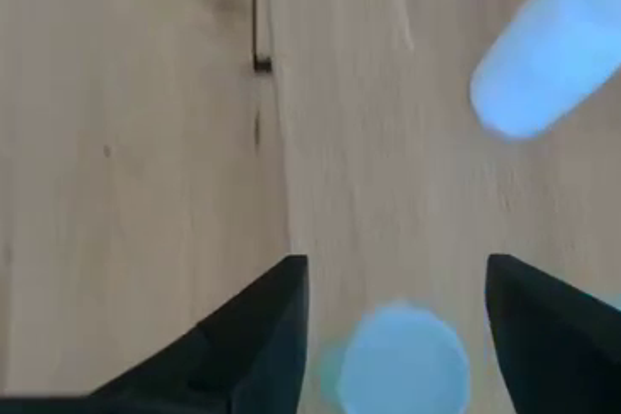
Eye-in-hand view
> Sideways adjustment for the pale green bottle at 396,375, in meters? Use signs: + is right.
-0.001
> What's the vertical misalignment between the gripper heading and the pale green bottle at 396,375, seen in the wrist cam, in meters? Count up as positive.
-0.016
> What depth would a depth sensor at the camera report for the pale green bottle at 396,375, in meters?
0.107
